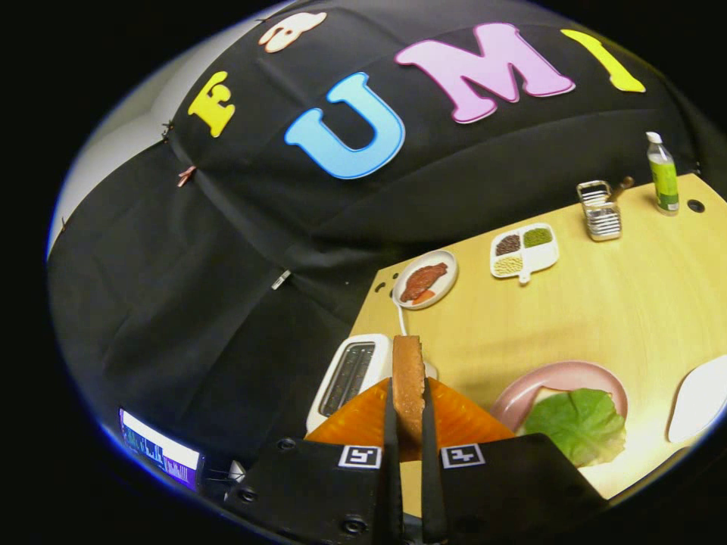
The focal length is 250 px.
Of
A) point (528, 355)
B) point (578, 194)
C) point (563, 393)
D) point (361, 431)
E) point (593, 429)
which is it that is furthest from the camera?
point (578, 194)

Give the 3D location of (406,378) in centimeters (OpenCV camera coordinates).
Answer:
(2.1, 6.4, 12.0)

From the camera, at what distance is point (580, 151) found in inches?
14.26

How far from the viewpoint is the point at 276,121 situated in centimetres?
61.2

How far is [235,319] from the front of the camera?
0.908 m

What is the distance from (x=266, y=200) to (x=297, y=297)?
0.497 m

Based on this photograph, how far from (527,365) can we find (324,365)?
911 mm

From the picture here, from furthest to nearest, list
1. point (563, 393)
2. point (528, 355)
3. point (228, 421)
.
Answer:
point (228, 421) → point (528, 355) → point (563, 393)

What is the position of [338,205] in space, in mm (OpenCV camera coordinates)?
(-91, -255, 802)

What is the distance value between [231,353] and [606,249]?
1.214 metres

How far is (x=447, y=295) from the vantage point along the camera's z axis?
57.5 centimetres

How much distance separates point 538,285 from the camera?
1.286ft

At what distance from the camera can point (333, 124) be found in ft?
1.896

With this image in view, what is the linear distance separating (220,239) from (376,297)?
0.748m

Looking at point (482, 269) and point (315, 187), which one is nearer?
point (482, 269)

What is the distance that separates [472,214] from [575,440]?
67.0 centimetres

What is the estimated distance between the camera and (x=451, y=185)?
606 mm

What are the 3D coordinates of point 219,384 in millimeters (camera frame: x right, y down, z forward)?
(-597, 480, 767)

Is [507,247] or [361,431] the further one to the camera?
[507,247]

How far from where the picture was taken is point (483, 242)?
24.33 inches

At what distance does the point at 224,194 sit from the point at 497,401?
1191 millimetres

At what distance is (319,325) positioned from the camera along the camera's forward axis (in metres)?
1.109

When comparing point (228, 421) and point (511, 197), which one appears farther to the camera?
point (228, 421)
